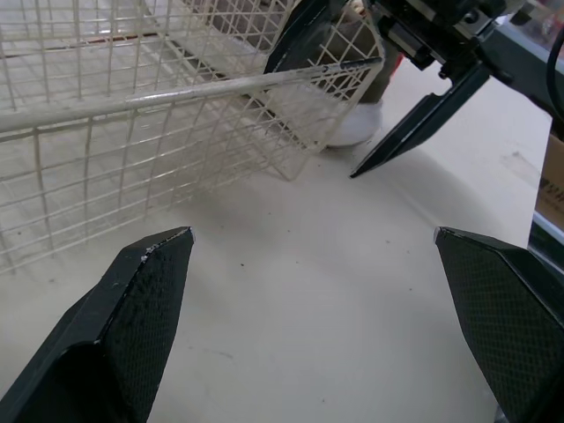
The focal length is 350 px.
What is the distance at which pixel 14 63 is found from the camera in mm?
220

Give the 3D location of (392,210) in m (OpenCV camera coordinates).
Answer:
(0.085, -0.002, 0.274)

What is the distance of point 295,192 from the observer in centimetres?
24.7

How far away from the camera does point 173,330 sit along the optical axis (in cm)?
8.3

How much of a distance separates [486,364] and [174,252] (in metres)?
0.076

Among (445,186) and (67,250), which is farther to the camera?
(445,186)

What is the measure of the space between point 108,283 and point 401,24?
0.671 feet

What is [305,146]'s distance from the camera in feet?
0.856

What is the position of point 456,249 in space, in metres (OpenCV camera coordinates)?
(0.045, 0.010, 0.091)

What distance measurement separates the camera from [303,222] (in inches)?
9.15

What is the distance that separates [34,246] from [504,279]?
7.18 inches

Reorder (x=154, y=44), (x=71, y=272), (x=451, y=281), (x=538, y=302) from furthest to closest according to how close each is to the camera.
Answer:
1. (x=154, y=44)
2. (x=71, y=272)
3. (x=451, y=281)
4. (x=538, y=302)

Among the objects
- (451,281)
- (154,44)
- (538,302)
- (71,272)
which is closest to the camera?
(538,302)

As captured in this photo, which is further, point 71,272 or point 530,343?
point 71,272

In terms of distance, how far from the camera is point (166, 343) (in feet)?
0.257

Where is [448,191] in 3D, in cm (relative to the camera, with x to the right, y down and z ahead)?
(15.2, -1.9, 32.2)

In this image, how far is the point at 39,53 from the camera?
21.5cm

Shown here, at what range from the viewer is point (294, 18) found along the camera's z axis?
0.177 m

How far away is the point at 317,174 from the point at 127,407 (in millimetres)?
221

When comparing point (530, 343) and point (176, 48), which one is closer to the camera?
point (530, 343)

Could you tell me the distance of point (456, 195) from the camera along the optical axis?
0.324 metres

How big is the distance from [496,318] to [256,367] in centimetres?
11.6
